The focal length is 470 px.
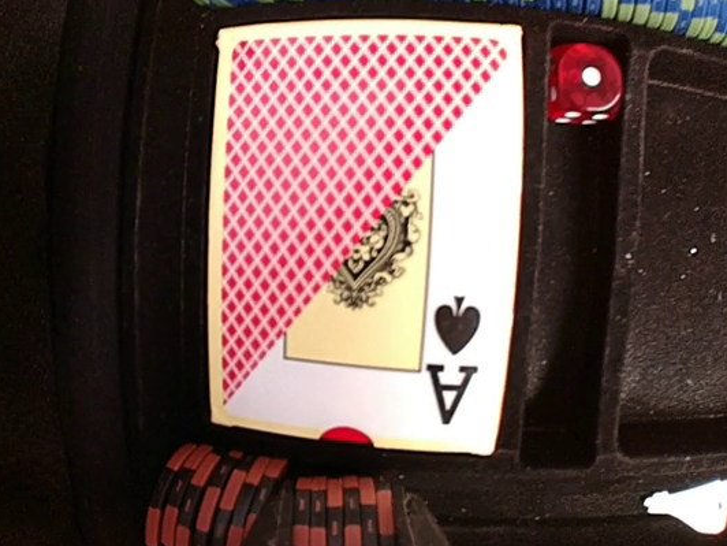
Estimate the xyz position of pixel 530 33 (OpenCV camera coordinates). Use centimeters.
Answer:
(3.6, -5.0, 8.7)

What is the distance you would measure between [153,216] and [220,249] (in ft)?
0.053

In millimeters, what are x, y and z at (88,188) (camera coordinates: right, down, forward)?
(-57, -18, 85)

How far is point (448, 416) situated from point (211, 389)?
0.174 ft

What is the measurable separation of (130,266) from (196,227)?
0.058ft

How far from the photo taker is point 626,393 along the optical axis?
0.109 meters

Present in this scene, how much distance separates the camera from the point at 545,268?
0.355 feet

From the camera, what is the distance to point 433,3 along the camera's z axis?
8.7cm

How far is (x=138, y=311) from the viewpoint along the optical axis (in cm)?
8.8

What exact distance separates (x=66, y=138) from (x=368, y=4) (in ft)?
0.233

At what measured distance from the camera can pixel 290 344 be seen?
97 mm

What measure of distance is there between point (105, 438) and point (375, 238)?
0.075m

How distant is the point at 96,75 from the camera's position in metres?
0.082

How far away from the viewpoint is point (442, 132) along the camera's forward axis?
88mm

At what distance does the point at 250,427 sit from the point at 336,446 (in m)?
0.020

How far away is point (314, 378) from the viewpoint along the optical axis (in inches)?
3.83

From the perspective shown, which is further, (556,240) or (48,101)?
(556,240)

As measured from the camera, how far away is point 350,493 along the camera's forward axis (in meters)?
0.088

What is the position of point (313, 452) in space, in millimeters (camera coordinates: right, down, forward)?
(-11, 40, 101)

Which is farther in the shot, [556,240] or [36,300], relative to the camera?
[556,240]
